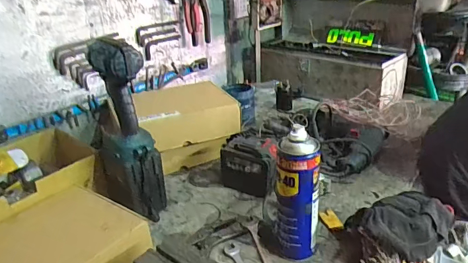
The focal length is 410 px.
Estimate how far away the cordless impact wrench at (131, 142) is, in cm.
74.8
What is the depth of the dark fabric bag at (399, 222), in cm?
63.7
